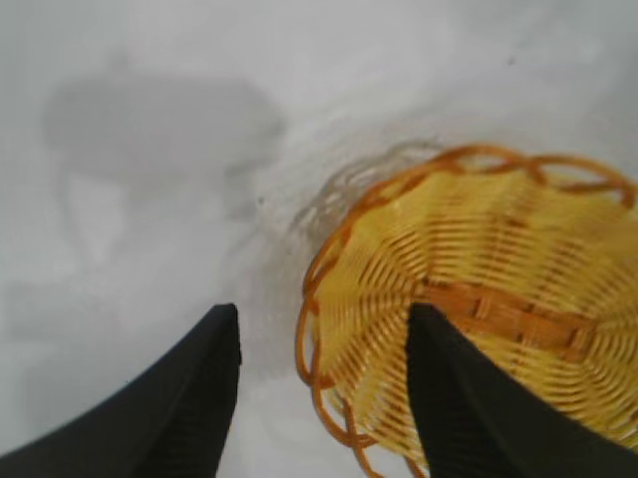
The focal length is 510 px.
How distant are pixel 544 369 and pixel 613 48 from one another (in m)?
0.14

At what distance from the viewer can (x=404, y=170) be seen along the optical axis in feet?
0.69

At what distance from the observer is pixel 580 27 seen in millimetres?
213

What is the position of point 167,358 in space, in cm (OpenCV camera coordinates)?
(-2.8, 2.4, 9.3)

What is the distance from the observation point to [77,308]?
20.8 cm

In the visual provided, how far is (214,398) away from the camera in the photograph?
0.10 m

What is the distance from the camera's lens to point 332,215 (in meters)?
0.21

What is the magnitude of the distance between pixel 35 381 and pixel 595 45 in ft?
0.88

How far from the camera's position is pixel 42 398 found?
21.1 cm

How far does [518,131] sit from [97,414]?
0.634 ft

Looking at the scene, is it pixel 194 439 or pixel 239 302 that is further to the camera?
pixel 239 302

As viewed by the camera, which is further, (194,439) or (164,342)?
(164,342)

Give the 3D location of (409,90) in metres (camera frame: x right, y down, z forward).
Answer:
(0.034, -0.055, 0.210)

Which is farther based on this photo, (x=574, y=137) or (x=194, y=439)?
(x=574, y=137)

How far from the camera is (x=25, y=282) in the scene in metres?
0.20

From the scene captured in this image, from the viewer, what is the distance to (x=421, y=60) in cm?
20.9

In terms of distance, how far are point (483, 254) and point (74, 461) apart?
0.569 ft

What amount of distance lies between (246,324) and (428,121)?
0.11 metres

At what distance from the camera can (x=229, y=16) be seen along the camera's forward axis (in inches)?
7.87

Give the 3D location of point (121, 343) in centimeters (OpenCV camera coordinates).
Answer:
(-8.3, 4.8, 21.1)

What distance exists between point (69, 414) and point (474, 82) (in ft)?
0.71
